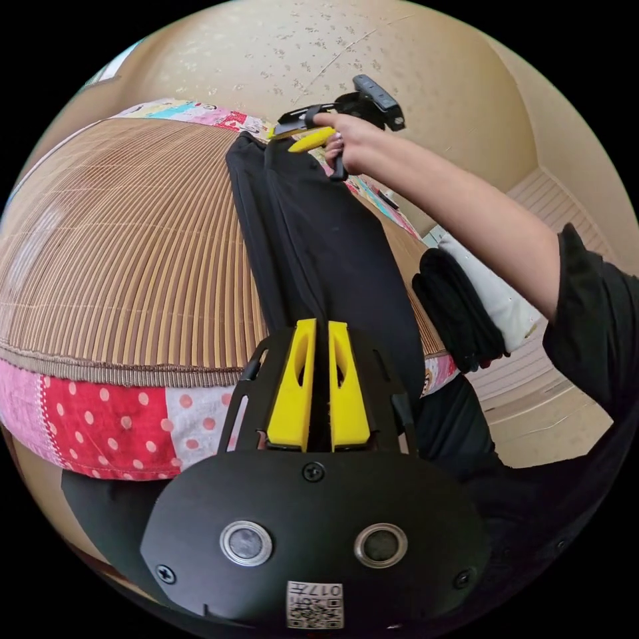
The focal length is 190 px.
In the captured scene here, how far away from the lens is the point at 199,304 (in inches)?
5.87

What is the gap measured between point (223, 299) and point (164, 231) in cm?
11.8

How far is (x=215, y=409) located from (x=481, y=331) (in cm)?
65.0

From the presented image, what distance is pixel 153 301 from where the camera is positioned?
12.2cm

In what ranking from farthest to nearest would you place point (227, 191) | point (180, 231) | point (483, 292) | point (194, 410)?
point (483, 292) → point (227, 191) → point (180, 231) → point (194, 410)

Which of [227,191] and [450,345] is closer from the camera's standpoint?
[227,191]

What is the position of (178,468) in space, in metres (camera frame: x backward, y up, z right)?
(-0.101, -0.117, -0.117)

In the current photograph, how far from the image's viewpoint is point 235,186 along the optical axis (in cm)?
25.9

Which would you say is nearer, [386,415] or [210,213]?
[386,415]

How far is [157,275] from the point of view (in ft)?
0.43

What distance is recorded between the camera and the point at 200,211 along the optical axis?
200 mm

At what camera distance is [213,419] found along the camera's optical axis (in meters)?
0.12

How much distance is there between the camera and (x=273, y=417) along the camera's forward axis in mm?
67

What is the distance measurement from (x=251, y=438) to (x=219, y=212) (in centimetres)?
29.0

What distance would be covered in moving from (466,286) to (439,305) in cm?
10.4

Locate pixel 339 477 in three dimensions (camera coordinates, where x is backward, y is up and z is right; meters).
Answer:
(-0.044, -0.044, 0.006)

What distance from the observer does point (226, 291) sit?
6.83 inches

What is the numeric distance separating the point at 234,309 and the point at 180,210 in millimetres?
173

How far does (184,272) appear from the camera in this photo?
152mm

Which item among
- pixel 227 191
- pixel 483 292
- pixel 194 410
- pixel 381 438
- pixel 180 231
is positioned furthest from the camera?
pixel 483 292

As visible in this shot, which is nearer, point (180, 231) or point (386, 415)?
point (386, 415)

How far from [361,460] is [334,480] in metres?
0.01

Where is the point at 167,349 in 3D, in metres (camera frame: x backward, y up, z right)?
(-0.116, -0.017, -0.118)
